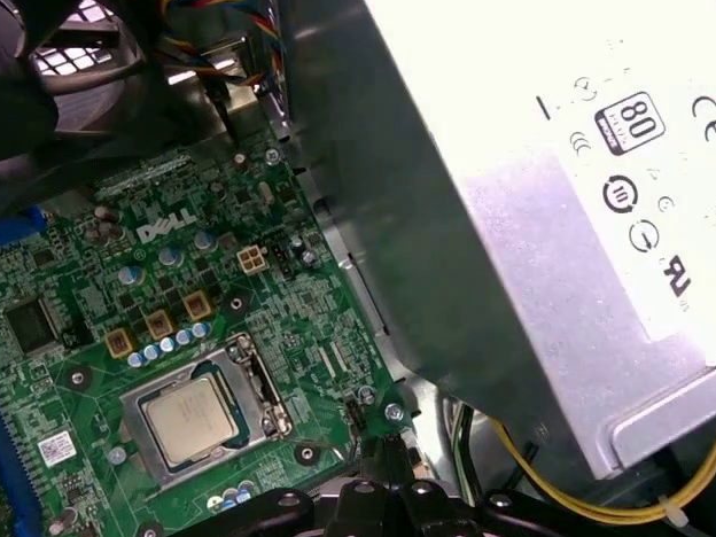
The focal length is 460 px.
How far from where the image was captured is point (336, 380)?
21.0cm

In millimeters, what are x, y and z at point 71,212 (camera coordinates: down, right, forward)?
(-25, -127, 199)

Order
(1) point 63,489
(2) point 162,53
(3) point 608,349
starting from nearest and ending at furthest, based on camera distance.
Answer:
(3) point 608,349 < (2) point 162,53 < (1) point 63,489

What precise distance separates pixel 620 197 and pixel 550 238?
0.049 ft

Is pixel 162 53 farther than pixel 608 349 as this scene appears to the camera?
Yes

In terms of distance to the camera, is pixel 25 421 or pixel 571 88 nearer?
pixel 571 88

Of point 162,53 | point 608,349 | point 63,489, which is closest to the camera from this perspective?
point 608,349

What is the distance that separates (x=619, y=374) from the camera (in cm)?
7.5

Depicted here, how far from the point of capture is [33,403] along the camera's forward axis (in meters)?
0.194

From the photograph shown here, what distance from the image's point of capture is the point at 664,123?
0.264ft

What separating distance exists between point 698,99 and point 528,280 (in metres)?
0.047

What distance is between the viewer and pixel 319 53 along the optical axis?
11.7 centimetres

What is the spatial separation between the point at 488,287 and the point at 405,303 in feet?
0.244

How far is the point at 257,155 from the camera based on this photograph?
216mm

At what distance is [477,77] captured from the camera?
3.06 inches

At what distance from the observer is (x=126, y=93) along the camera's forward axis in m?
0.143

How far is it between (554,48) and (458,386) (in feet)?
0.301

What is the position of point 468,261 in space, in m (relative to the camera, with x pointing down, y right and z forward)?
(-0.001, 0.021, 0.085)

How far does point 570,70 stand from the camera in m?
0.079

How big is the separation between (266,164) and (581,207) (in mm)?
166

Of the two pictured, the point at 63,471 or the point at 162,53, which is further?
the point at 63,471

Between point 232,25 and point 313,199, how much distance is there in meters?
0.083

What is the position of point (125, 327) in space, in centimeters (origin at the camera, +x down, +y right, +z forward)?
(2.6, -10.3, 19.9)
